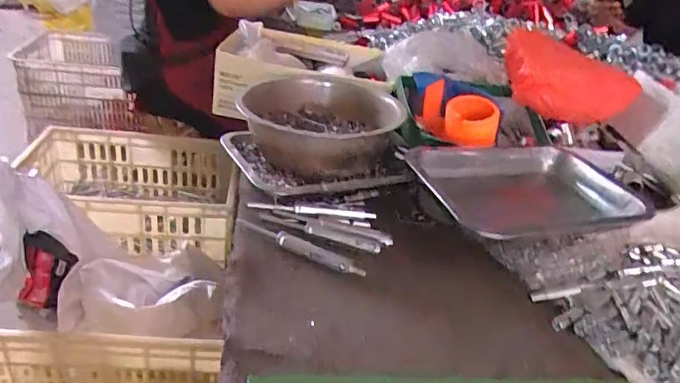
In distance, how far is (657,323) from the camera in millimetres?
504

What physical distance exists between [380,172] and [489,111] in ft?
0.61

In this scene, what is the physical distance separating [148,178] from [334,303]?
1.08 metres

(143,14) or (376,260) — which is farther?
(143,14)

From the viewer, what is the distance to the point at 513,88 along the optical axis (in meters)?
0.79

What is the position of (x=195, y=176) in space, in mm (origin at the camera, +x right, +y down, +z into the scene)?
(-410, -43, 1432)

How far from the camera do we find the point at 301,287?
497 millimetres

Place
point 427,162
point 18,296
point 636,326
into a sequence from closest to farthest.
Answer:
point 636,326, point 427,162, point 18,296

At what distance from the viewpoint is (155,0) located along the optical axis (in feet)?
4.67

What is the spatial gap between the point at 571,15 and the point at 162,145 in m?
1.12

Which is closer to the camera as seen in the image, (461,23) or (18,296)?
(18,296)

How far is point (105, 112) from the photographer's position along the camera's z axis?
1646 mm

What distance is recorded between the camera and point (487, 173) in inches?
26.20

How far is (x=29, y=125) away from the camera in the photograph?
173.5 centimetres

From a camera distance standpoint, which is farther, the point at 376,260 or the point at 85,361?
the point at 85,361

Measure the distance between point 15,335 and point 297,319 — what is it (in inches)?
21.81

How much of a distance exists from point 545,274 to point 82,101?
5.163ft

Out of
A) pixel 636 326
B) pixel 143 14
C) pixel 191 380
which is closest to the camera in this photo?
pixel 636 326

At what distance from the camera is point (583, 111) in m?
0.78

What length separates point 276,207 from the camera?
0.61 metres

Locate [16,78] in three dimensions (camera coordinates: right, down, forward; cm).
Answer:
(-106.3, -37.0, 165.7)

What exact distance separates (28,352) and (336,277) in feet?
1.84

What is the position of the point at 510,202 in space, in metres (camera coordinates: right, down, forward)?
(0.235, 0.015, 0.696)
